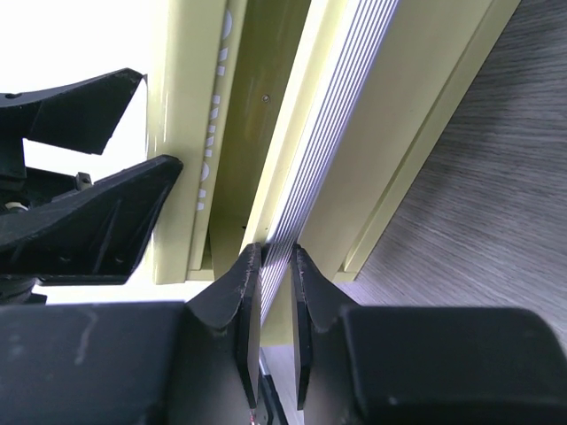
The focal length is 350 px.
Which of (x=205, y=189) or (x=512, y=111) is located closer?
(x=512, y=111)

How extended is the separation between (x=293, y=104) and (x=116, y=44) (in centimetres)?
69.7

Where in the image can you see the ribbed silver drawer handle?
(332, 133)

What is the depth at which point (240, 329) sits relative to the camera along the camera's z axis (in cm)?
7.2

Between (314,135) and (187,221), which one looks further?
(187,221)

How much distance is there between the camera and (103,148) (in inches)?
10.68

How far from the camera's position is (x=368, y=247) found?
0.293m

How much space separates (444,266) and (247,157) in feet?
0.565

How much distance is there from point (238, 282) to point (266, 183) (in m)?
0.046

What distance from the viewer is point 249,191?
309mm

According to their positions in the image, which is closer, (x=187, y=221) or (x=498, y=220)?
(x=498, y=220)

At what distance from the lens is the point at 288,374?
465 mm

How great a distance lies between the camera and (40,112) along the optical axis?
0.232m

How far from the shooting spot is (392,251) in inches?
10.74

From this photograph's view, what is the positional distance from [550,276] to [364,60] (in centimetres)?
13.8

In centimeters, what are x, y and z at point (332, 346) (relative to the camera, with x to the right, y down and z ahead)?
(0.6, 1.7, 4.4)

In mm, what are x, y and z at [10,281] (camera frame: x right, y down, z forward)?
(-138, 35, 173)

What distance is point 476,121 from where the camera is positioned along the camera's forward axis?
8.13 inches
